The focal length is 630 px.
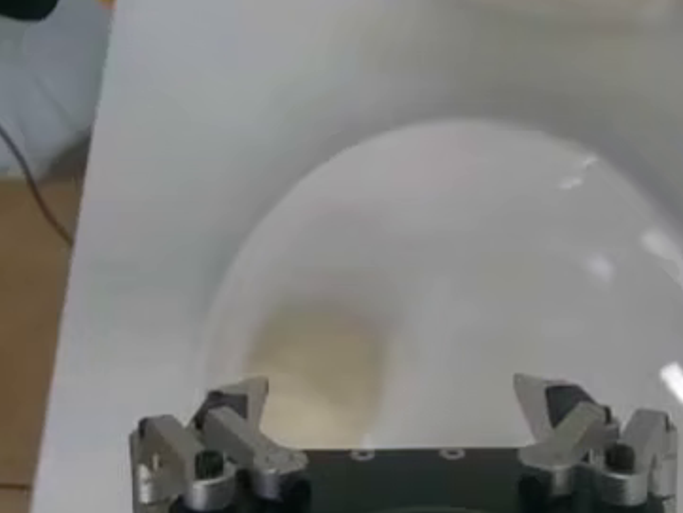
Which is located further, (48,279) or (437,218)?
(48,279)

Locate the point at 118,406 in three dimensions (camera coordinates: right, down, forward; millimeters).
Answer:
(-128, 86, 368)

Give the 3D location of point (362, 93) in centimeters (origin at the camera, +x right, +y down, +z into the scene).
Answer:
(1.3, -9.7, 37.4)

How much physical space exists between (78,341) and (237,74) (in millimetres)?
179

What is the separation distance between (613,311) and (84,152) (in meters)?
0.816

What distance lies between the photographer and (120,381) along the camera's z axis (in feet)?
1.208

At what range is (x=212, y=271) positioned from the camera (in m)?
0.370

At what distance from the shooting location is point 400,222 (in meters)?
0.366

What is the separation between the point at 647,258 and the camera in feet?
1.218

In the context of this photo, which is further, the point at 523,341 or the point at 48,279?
the point at 48,279

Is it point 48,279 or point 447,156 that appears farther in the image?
point 48,279

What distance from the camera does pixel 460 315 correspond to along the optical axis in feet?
1.237

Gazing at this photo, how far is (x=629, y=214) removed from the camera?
36.6 centimetres

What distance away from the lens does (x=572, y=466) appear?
0.152 m

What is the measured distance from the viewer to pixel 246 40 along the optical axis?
369 mm

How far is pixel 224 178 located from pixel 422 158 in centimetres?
11.6

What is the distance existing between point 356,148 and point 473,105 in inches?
3.37

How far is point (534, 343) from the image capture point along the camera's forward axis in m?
0.381

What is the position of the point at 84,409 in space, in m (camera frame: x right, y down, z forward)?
(-0.147, 0.088, 0.367)

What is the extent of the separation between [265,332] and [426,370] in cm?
9.9

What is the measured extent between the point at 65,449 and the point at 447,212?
259 millimetres
